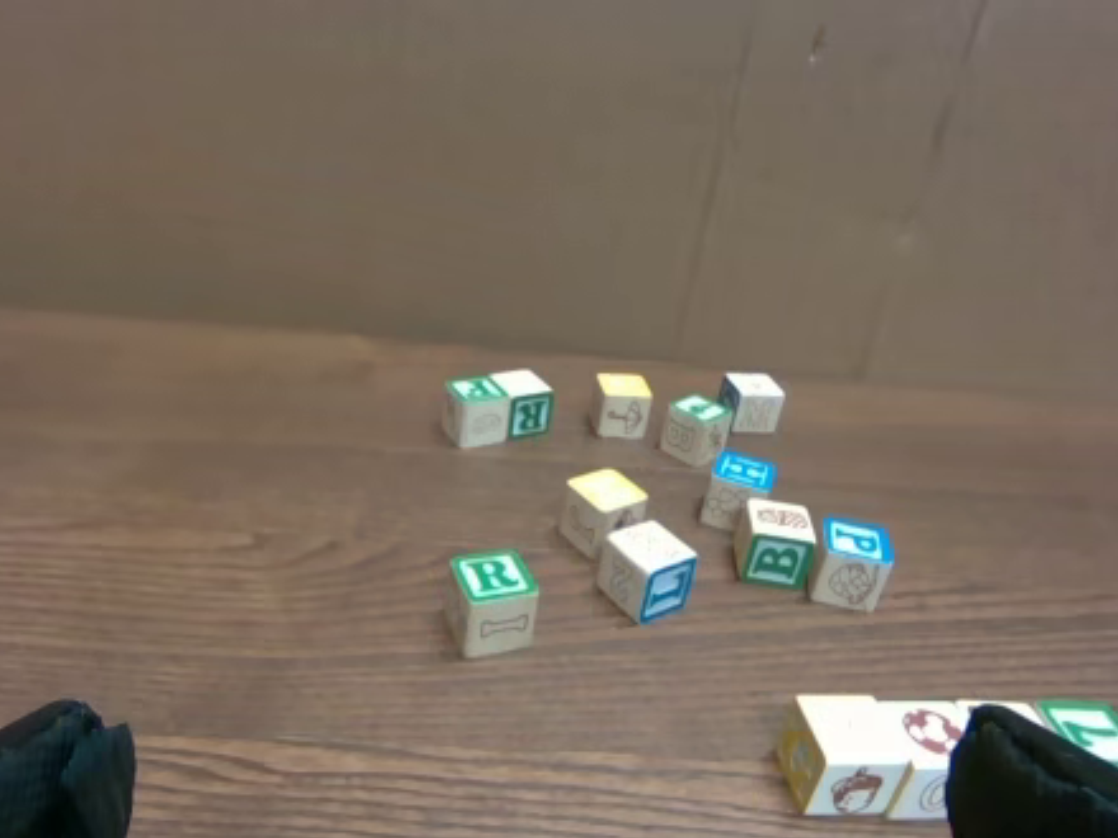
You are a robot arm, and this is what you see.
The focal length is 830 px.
<question>I need the width of the lone cube.</question>
<answer>0.035 metres</answer>
<question>What is the depth value of the lone cube?</question>
<answer>0.324 metres</answer>
<question>Judging from the image, how far is the lone cube at [494, 598] from the desk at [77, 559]?</question>
<answer>0.189 metres</answer>
